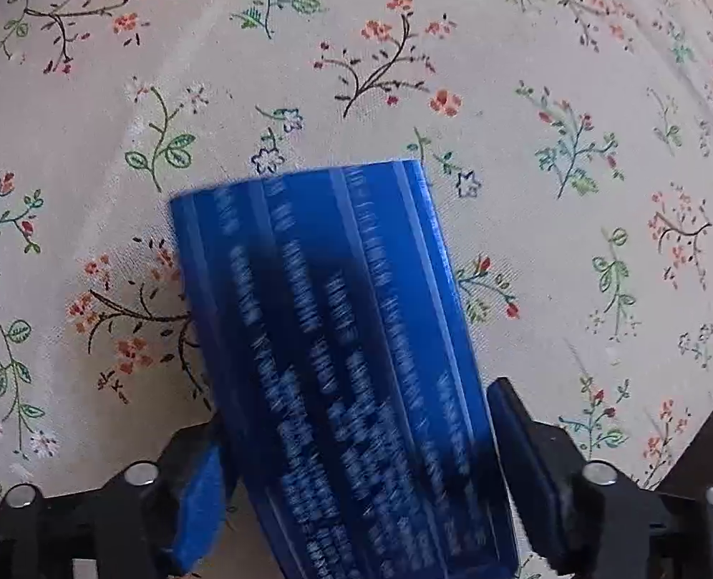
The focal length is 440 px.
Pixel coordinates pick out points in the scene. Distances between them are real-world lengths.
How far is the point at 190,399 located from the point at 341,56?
0.119 meters

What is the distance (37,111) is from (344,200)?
0.117m

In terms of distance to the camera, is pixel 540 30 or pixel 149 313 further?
pixel 540 30

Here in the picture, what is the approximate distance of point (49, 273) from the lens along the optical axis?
0.369ft

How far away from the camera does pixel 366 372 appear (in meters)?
0.091

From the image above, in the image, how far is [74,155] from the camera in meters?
0.115

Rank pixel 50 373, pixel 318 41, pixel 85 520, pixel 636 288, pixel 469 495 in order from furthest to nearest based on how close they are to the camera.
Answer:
pixel 636 288, pixel 318 41, pixel 50 373, pixel 469 495, pixel 85 520

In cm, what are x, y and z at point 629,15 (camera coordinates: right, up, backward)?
(14.2, 14.4, -16.5)

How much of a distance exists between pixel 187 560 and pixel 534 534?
67mm

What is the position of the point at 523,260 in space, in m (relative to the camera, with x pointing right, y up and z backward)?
(0.057, 0.010, -0.143)

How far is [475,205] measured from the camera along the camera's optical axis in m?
0.140

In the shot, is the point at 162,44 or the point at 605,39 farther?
the point at 605,39

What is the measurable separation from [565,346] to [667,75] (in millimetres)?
160

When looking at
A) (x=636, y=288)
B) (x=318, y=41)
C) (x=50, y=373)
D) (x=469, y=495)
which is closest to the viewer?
(x=469, y=495)

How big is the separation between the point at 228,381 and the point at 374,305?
3.5 centimetres

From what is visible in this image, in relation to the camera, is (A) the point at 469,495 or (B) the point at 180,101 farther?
(B) the point at 180,101

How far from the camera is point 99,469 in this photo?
0.371 ft

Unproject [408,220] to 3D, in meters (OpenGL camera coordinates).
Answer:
(0.011, 0.015, -0.093)

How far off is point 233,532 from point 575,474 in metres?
0.102

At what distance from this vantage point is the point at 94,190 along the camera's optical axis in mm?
117

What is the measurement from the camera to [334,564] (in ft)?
0.285

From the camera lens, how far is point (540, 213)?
0.145 metres

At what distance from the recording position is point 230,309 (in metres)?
0.089
